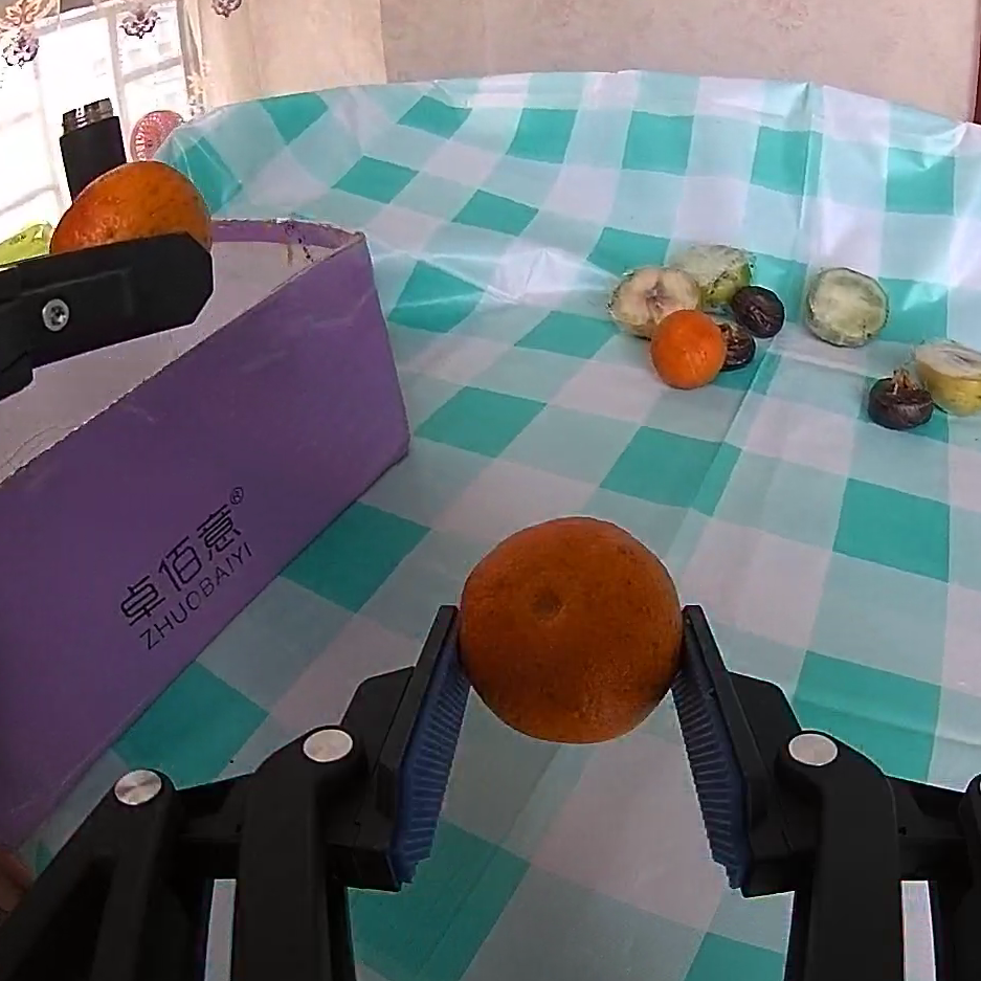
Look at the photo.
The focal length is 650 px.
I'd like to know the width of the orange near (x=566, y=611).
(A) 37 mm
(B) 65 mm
A
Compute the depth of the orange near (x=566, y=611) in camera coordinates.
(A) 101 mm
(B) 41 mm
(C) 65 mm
A
